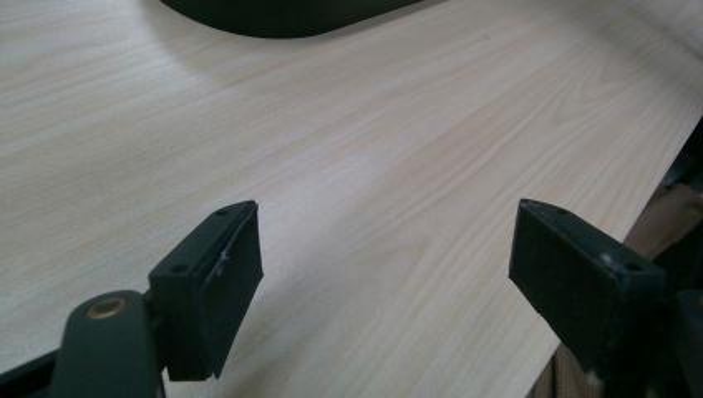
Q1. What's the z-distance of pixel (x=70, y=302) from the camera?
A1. 11.7 cm.

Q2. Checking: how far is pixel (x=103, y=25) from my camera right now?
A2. 17.7 cm.

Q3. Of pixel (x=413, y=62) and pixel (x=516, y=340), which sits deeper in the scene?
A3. Pixel (x=413, y=62).

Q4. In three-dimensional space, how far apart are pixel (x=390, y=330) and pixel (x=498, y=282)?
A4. 5.7 cm.

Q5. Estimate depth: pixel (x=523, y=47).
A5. 26.7 cm.

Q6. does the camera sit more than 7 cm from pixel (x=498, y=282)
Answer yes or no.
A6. Yes.

